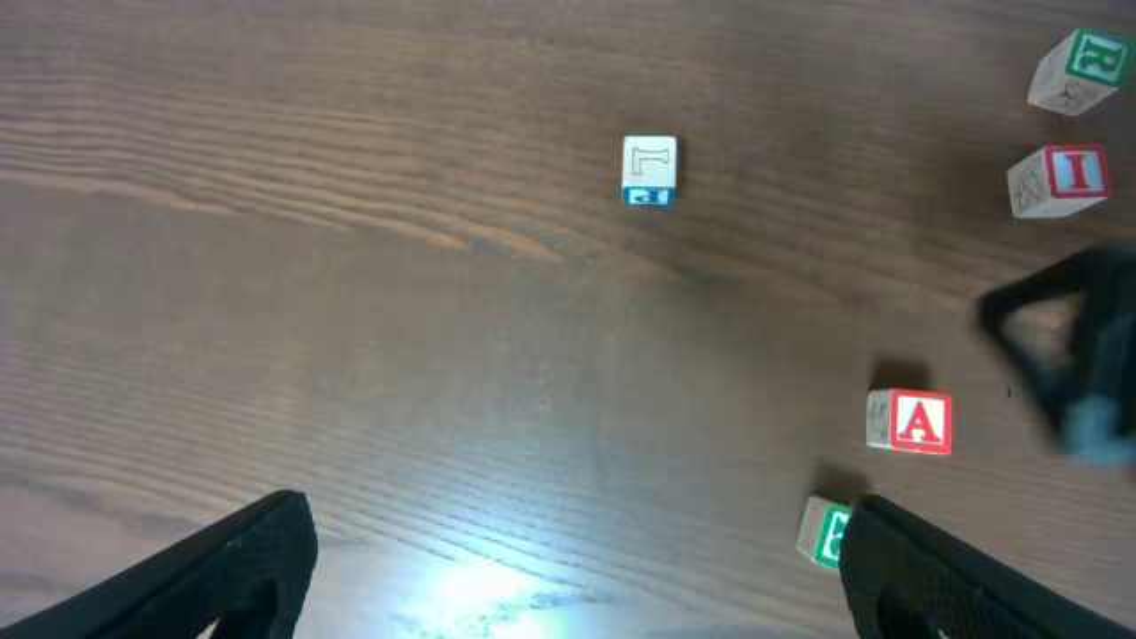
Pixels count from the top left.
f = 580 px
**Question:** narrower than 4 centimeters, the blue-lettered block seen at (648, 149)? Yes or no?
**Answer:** Yes.

